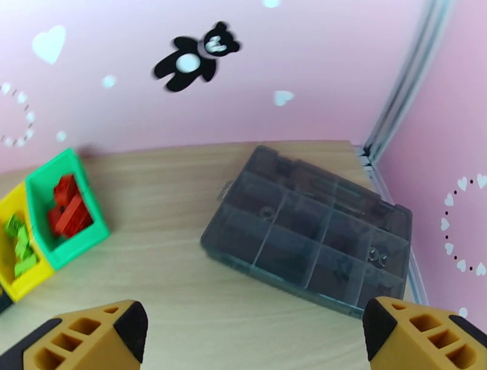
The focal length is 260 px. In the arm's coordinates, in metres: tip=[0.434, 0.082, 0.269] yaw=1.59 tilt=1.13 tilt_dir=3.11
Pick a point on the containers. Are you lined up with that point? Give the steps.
Containers: at (80, 247)
Where the gripper would land if lowered vertically: (237, 346)
Gap right in the picture ≈ -0.245 m
Gap up in the picture ≈ 0.110 m
Picture right, in the arm's axes = (cos(yaw), sin(yaw)) = (cos(1.59), sin(1.59)) = (-0.019, 1.000)
Picture up, in the arm's axes = (-sin(yaw), cos(yaw)) = (-1.000, -0.019)
Move = gap right × picture right + gap up × picture up = -0.245 × (-0.019, 1.000) + 0.110 × (-1.000, -0.019) = (-0.105, -0.247) m
Goal = tip + move = (0.434, 0.082) + (-0.105, -0.247) = (0.329, -0.165) m
Distance to move = √((-0.105)² + (-0.247)²) = 0.268 m
Lined up (within 0.02 m)? 0.268 ≥ 0.02, so no
